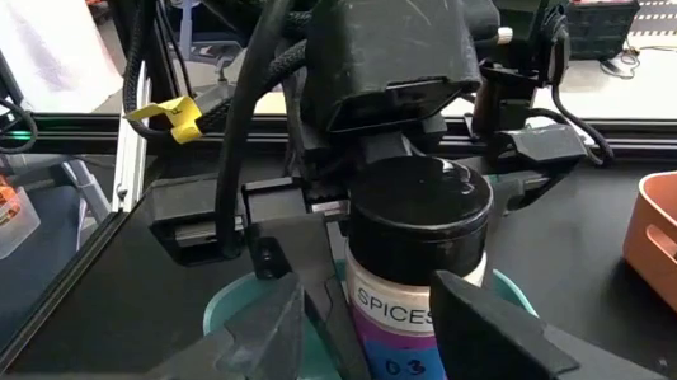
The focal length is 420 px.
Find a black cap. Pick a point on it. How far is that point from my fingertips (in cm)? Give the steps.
Where the fingertips would meet: at (364, 294), depth ≈ 10.9 cm
Black cap: at (419, 196), depth ≈ 12.8 cm
Forward = object depth − fingertip depth = 12.8 − 10.9 = 1.9 cm
Right of the fingertips ≈ 1.9 cm
Down from the fingertips ≈ -2.7 cm
Straight-line distance = √(forward² + right² + down²) = √(1.9² + 1.9² + (-2.7)²) = 3.8 cm
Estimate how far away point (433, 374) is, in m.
0.141
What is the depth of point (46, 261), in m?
0.774
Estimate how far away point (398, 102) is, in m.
0.135
